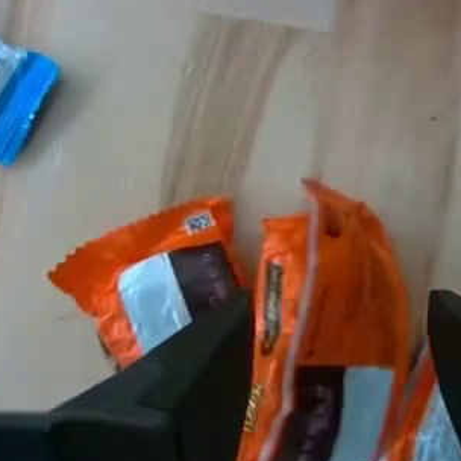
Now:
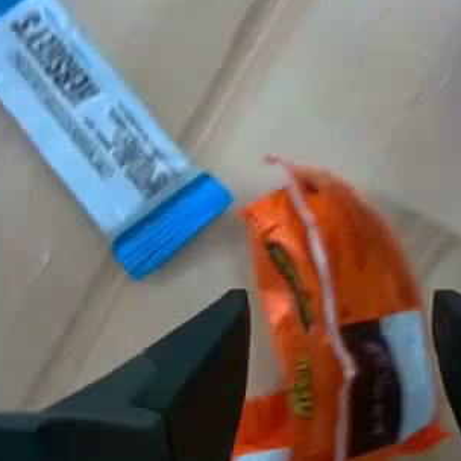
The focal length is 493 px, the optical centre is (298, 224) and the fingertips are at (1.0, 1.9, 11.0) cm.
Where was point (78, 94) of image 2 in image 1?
out of view
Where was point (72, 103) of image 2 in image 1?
out of view
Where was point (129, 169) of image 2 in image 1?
out of view
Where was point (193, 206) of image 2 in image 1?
[30, 86]
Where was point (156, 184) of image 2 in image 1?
out of view
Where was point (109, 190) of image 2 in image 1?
out of view
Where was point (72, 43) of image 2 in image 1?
out of view
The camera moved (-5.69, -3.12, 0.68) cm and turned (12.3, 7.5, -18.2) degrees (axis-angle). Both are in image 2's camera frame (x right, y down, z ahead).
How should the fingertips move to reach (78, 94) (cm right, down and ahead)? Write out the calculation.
In image 1: out of view, so can't triangulate
Depth by eye ≈ 13.3 cm
Right of the camera = (x − centre x) × depth ÷ focal length = (78 − 298) × 13.3 ÷ 493 = -5.9 cm
Down from the camera = (y − centre y) × depth ÷ focal length = (94 − 224) × 13.3 ÷ 493 = -3.5 cm
From the fingertips = (right, down, depth) − fingertips = (-5.9, -3.5, 13.3) − (1.0, 1.9, 11.0) = (-6.9, -5.4, 2.3) cm
Between the fingers? no
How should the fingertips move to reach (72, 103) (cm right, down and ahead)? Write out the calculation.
In image 1: out of view, so can't triangulate
Depth by eye ≈ 13.2 cm
Right of the camera = (x − centre x) × depth ÷ focal length = (72 − 298) × 13.2 ÷ 493 = -6.1 cm
Down from the camera = (y − centre y) × depth ÷ focal length = (103 − 224) × 13.2 ÷ 493 = -3.2 cm
From the fingertips = (right, down, depth) − fingertips = (-6.1, -3.2, 13.2) − (1.0, 1.9, 11.0) = (-7.1, -5.1, 2.2) cm
Between the fingers? no
